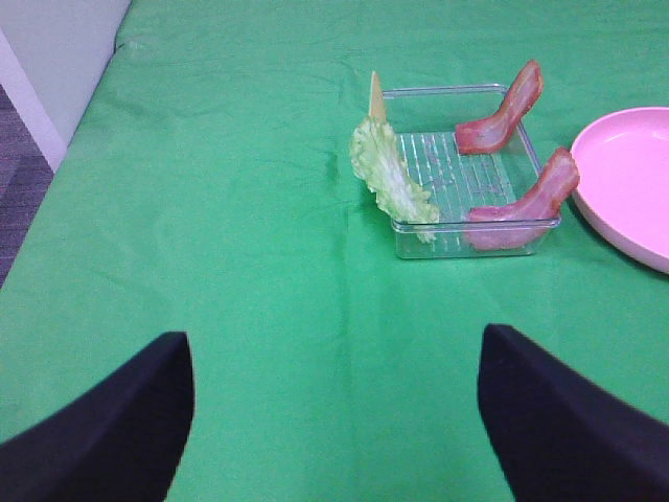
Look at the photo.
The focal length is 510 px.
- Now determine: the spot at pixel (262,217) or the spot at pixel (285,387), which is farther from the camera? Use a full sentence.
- Of the spot at pixel (262,217) and the spot at pixel (285,387), the one farther from the camera is the spot at pixel (262,217).
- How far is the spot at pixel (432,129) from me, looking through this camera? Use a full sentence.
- Relative to the camera, the spot at pixel (432,129) sits at a depth of 0.561 m.
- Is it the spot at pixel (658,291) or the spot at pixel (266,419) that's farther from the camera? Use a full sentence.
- Between the spot at pixel (658,291) and the spot at pixel (266,419), the more distant from the lens is the spot at pixel (658,291).
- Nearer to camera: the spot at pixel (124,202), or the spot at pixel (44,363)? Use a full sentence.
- The nearer to the camera, of the spot at pixel (124,202) and the spot at pixel (44,363), is the spot at pixel (44,363).
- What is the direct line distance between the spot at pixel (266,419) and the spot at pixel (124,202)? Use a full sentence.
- distance from the spot at pixel (266,419) to the spot at pixel (124,202) is roughly 0.265 m
